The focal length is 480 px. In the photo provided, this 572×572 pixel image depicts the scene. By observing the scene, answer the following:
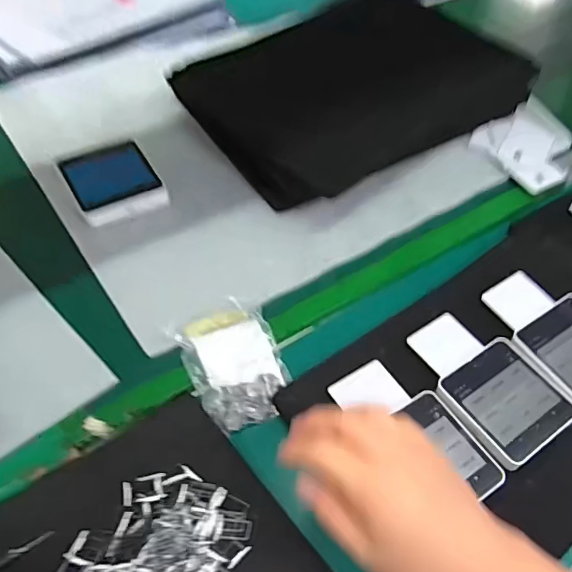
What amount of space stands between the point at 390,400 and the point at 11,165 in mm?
478

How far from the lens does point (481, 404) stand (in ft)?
1.21

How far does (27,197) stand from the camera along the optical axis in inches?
22.41

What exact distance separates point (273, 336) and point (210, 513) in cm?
16.4

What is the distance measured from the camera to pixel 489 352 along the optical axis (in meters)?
0.40

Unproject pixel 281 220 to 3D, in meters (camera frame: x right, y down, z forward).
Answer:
(0.002, -0.060, 0.538)

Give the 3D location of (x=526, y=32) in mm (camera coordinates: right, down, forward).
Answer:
(550, -547, 1133)

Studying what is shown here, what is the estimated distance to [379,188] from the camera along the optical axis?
1.793 ft

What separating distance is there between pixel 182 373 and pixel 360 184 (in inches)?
11.05

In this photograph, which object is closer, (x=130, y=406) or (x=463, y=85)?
(x=130, y=406)

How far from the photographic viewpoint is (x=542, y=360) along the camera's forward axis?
0.39 m

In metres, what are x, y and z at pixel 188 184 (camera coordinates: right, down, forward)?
(-0.093, -0.096, 0.568)

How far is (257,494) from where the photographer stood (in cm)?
35.4

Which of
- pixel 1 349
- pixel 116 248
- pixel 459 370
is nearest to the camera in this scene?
pixel 459 370

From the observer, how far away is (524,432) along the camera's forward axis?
0.35m

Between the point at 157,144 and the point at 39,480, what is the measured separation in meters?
0.37

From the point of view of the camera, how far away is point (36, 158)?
603 mm

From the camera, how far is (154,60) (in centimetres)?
70.6

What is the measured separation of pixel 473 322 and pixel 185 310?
10.45 inches

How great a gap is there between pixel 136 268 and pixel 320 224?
18.4 cm

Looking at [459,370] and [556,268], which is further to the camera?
[556,268]

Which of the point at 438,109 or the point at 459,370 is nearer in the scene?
the point at 459,370

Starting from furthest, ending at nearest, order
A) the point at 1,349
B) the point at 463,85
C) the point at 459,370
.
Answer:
the point at 463,85, the point at 1,349, the point at 459,370
